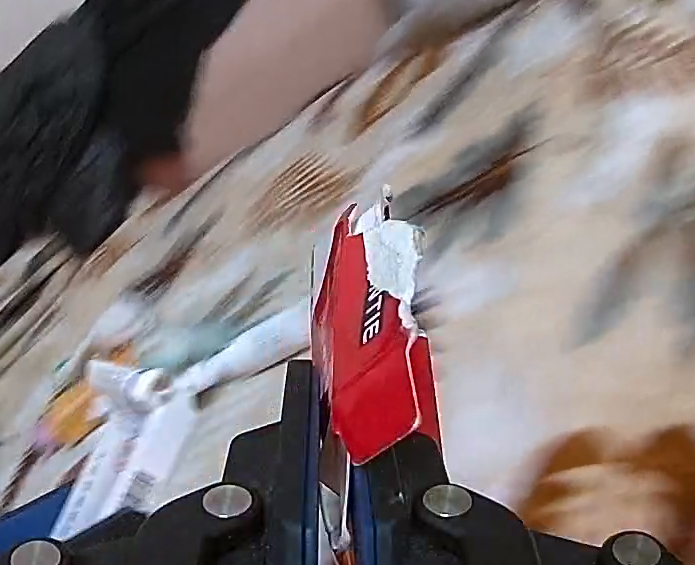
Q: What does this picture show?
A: A robotic-style gripper is holding a torn piece of red packaging above a blurry patterned fabric.
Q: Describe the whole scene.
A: A black gripper with blue-lined jaws holds a torn, crumpled piece of red packaging with white ragged edges. Behind it is a blurry cream fabric patterned with brown, grey and rust-colored leaf-like shapes. Some white and orange items lie at the left, and part of a person in dark clothing seems to be at the upper left.
Q: From the camera's point of view, which is nearer: pixel (x=492, y=132) or the torn red carton located at (x=377, y=349)?
A: The torn red carton located at (x=377, y=349) is closest.
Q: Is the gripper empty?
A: No, it's holding something.
Q: Depth to pixel (x=686, y=308), please. Roughly is fine.
A: The depth is 11 inches.
